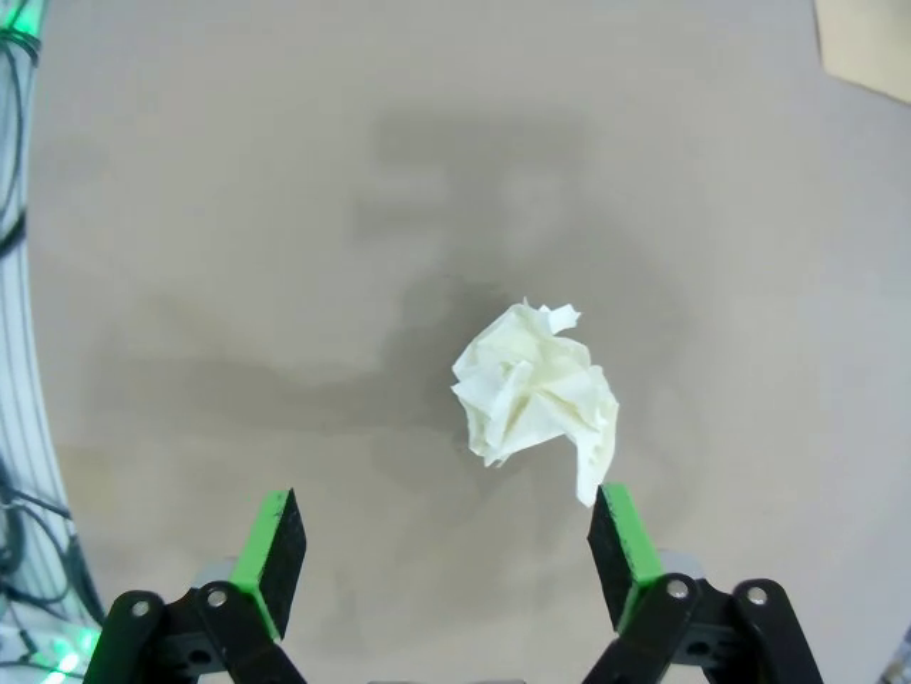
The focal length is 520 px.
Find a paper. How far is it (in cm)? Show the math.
Location: (530, 388)
Opposite edges: (459, 358), (615, 420)
Apparent size = sqrt((615 - 459)^2 + (420 - 358)^2) = 168 px
Actual size ≈ 6.1 cm
Distance = focal length * actual size / apparent size = 520 * 6.1 / 168 = 18.9 cm
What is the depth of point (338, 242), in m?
0.189
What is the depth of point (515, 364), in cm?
17.5
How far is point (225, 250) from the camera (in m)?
0.189
